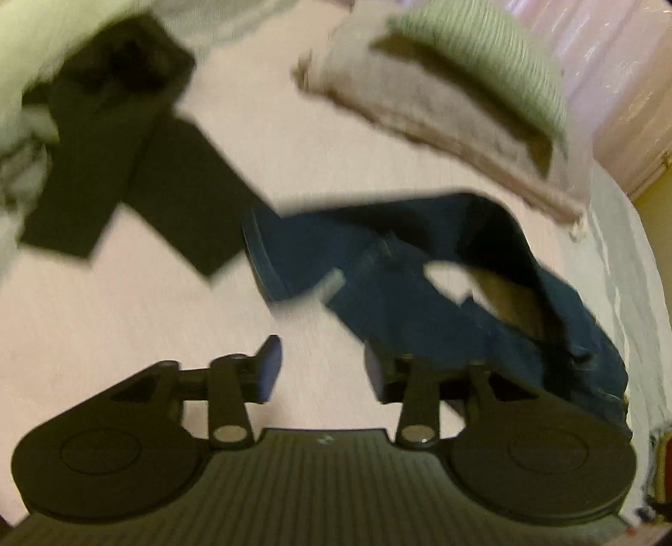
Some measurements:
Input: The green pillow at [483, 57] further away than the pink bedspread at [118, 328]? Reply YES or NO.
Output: YES.
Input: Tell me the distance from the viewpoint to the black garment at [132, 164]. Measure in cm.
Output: Roughly 34.4 centimeters from the viewpoint.
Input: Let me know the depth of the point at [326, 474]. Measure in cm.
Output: Close to 5.2 centimeters.
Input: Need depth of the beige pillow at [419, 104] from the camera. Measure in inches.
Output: The camera is 20.5 inches from the beige pillow at [419, 104].
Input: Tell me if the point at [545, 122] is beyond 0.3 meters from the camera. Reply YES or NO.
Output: YES.
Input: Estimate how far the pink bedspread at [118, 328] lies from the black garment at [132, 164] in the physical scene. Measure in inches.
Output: It's about 8.5 inches.
